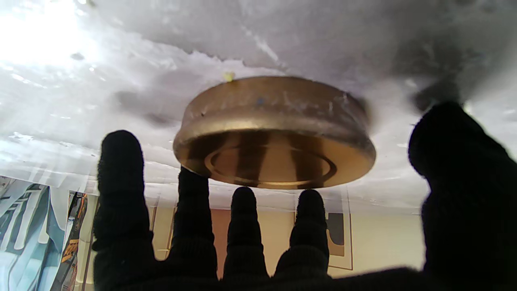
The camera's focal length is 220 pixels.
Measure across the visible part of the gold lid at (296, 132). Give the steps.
True size ≈ 6.9 cm
Edge pixels: (178, 131), (368, 134)
Size in the image = √((368 - 178)² + (134 - 131)²) = 190 px
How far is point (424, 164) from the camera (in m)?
0.057
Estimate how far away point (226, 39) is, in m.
0.062
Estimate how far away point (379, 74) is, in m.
0.069
